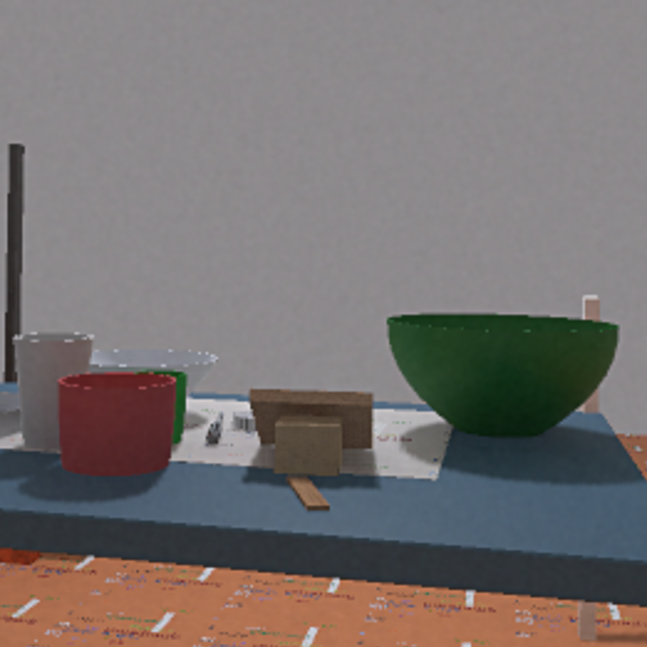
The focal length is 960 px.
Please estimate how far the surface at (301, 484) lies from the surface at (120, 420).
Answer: approx. 6.4 inches
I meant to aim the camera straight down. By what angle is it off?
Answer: approx. 85 deg
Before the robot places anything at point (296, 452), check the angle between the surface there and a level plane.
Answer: approx. 90 deg
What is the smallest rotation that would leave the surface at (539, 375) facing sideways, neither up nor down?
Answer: approx. 24 deg
